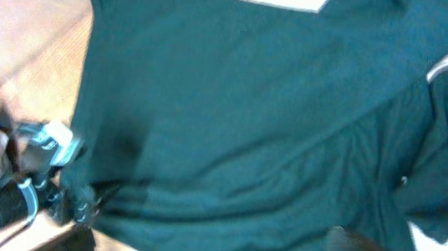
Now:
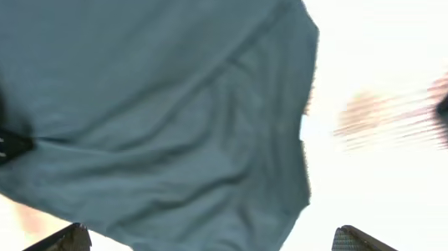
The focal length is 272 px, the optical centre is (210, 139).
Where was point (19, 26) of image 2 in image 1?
[86, 119]
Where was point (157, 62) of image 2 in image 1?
[185, 149]
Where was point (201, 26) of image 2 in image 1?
[218, 125]
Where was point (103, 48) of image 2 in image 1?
[146, 137]
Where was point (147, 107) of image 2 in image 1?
[176, 182]
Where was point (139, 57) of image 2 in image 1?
[172, 144]
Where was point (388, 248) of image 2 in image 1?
on the gripper
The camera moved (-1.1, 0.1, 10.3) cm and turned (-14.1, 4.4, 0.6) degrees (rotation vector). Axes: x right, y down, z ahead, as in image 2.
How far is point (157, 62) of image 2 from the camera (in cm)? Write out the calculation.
Match in image 1: (185, 149)
Lens distortion: small
Without the rotation = (185, 149) rotated by (14.1, -4.4, -0.6) degrees = (163, 81)
Shift in y = 81 - 62 = 19 px
Pixels from centre = 81 - 139 = -58 px
Depth = (focal length × move down - pixels from centre × move ahead) / shift = (272 × 0.1 - (-58) × 10.3) / 19 = (27.2 - (-597.4)) / 19 = 624.6 / 19 = 32.9 cm
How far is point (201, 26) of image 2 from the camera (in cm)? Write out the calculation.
Match in image 1: (218, 125)
Lens distortion: small
Without the rotation = (218, 125) rotated by (14.1, -4.4, -0.6) degrees = (196, 56)
Shift in y = 56 - 26 = 30 px
Pixels from centre = 56 - 139 = -83 px
Depth = (focal length × move down - pixels from centre × move ahead) / shift = (272 × 0.1 - (-83) × 10.3) / 30 = (27.2 - (-854.9)) / 30 = 882.1 / 30 = 29.4 cm
